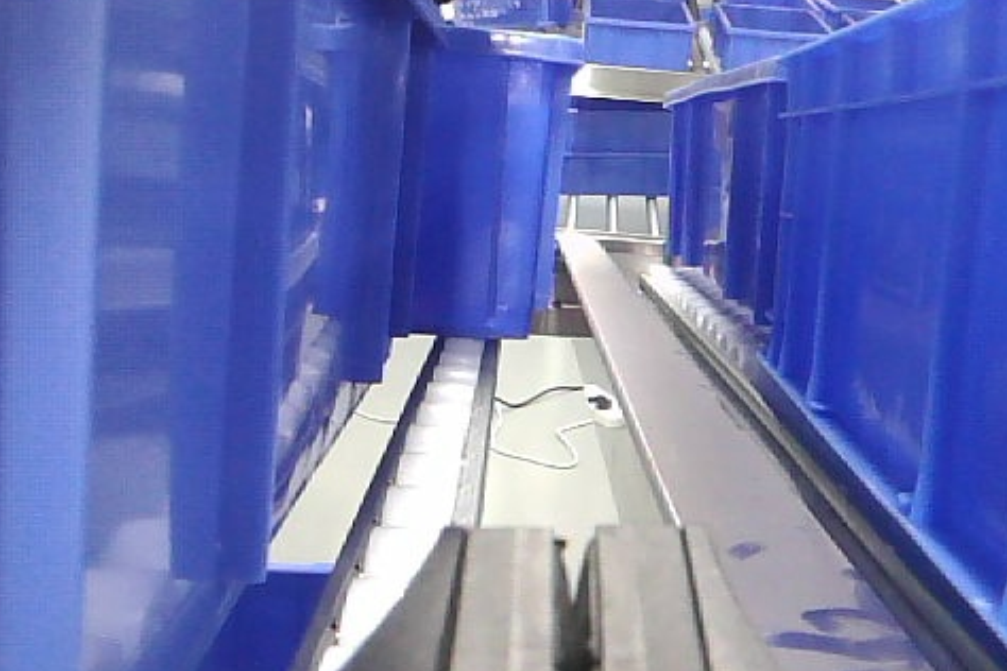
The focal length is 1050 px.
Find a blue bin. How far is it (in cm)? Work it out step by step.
Pixel: (489, 92)
Opposite edges: (471, 337), (500, 32)
Size in pixels = √((500 − 471)² + (337 − 32)²) = 306 px
Actual size ≈ 18.2 cm
Depth = focal length × actual size ÷ size in pixels = 1050 × 18.2 ÷ 306 = 62.5 cm
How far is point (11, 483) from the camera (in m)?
0.146
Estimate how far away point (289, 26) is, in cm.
22.4
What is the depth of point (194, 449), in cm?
22.2
